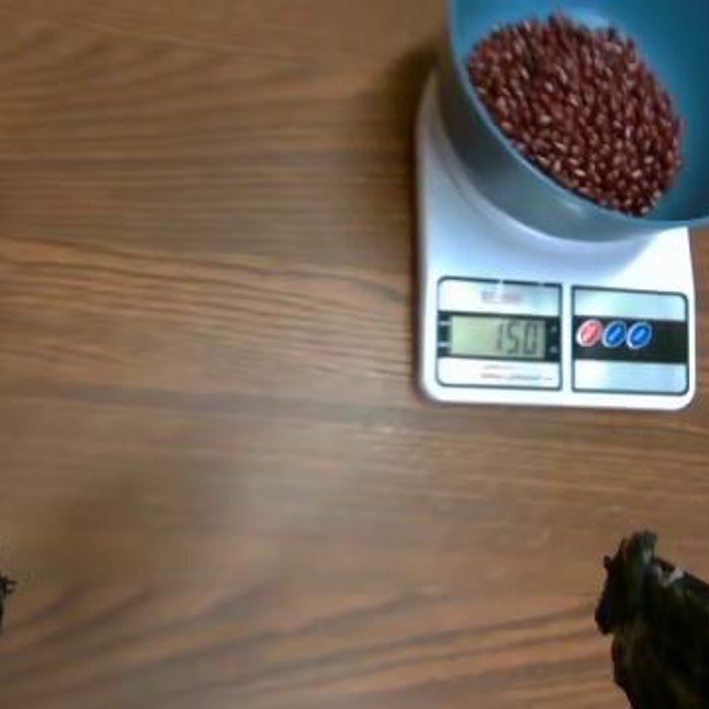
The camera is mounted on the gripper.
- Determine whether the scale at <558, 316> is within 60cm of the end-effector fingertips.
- Yes
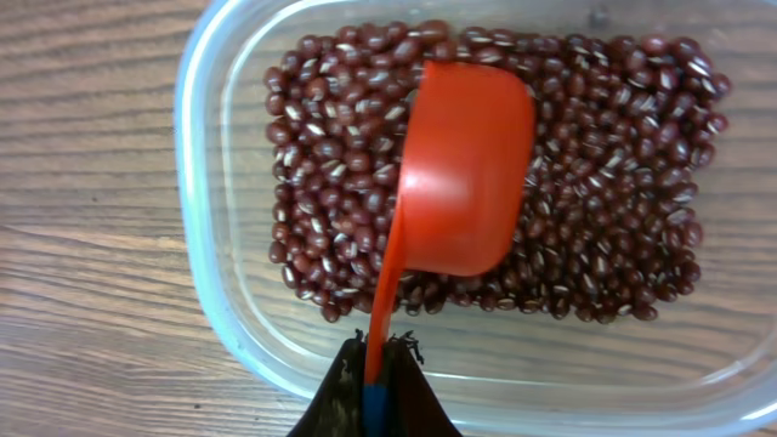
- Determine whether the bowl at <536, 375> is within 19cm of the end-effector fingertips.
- Yes
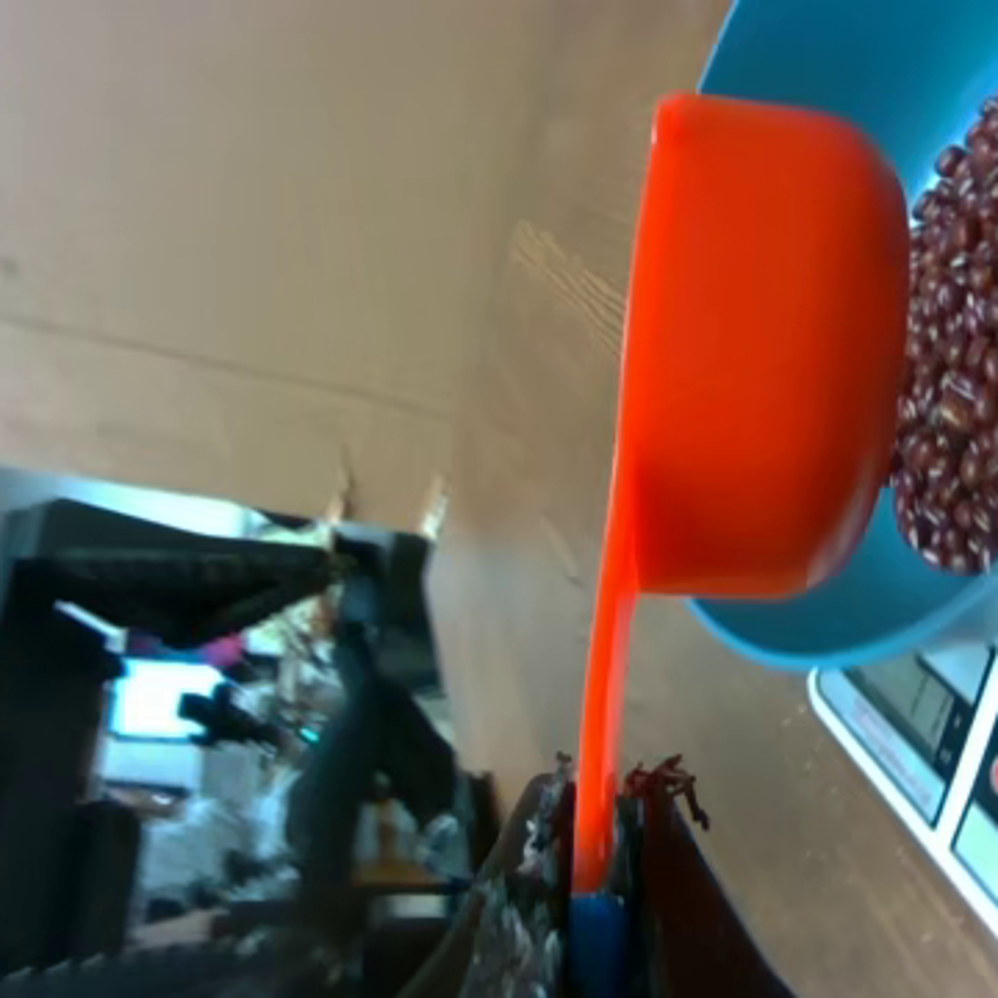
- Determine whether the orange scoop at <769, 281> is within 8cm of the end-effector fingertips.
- Yes
